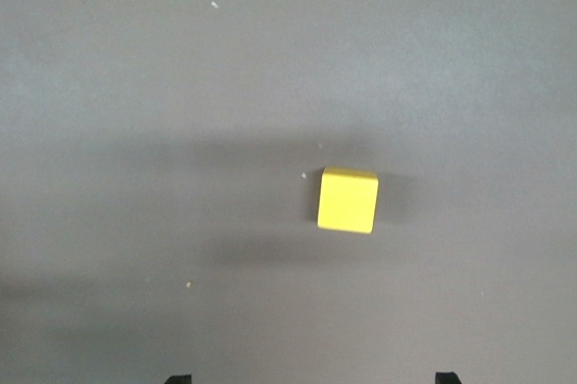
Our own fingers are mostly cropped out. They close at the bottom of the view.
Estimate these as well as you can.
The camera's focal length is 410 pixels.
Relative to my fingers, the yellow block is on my right.
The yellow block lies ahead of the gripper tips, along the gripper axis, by 210 mm.
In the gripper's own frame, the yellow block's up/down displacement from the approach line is 57 mm up.
